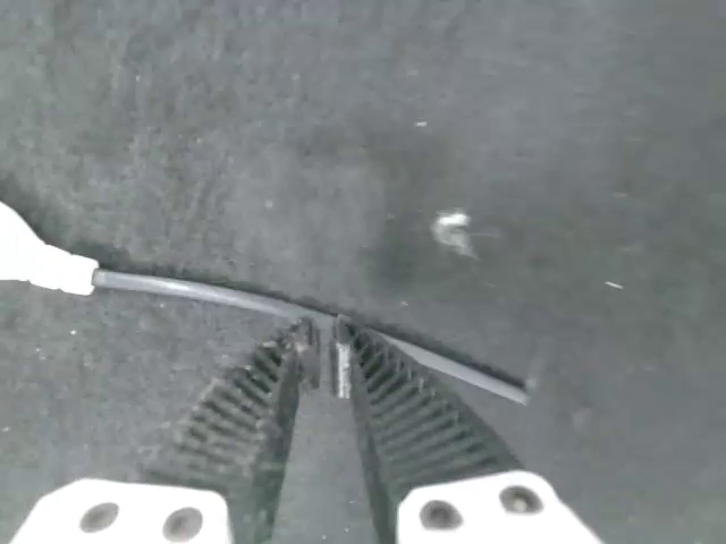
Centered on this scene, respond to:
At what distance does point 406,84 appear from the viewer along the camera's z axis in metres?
0.122

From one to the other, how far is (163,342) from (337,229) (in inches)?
2.36

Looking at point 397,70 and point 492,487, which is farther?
point 397,70

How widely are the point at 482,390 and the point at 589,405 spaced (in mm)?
33

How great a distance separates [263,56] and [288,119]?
15mm

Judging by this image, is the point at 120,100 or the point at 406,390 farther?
the point at 120,100

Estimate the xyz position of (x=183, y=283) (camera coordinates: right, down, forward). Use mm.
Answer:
(-47, 5, 140)

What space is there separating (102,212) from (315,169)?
0.184 ft

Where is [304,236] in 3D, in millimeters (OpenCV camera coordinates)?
(-14, -8, 136)

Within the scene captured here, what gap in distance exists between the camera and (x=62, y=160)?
0.420 ft

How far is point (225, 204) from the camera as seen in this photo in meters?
0.132

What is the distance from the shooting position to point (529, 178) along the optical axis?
13.0cm

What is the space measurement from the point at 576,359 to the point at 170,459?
4.52 inches

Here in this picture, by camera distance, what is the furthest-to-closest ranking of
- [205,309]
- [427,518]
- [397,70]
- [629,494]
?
[629,494], [205,309], [397,70], [427,518]

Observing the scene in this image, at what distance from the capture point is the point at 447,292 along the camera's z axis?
14.2cm

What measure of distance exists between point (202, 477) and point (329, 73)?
0.294ft

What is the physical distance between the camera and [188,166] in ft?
0.422

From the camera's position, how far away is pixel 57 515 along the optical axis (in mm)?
71

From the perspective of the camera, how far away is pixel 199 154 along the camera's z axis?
12.8 cm

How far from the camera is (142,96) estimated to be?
0.123 metres

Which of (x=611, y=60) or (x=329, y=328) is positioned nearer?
(x=611, y=60)

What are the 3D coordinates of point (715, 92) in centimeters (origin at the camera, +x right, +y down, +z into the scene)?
(8.6, -4.1, 12.3)

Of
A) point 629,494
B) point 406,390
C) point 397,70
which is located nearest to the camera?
point 406,390
